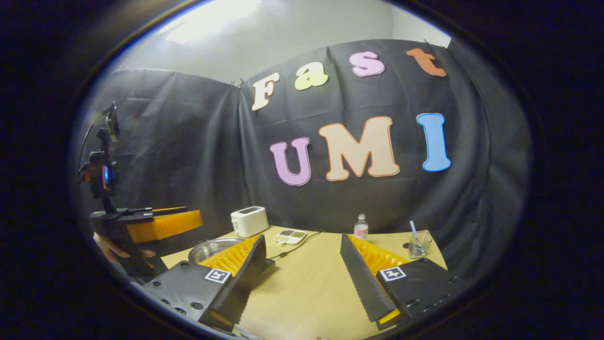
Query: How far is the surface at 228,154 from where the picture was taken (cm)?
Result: I'd say 99.3 centimeters.
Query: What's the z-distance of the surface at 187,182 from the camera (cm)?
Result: 77.3 centimeters from the camera.
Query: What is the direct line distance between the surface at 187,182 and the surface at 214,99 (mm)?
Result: They're about 751 millimeters apart.
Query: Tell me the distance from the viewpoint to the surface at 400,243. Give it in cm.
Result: Roughly 52.1 centimeters.
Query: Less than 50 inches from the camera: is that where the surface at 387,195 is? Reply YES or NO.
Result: YES
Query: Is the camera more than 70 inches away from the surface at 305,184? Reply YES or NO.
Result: NO
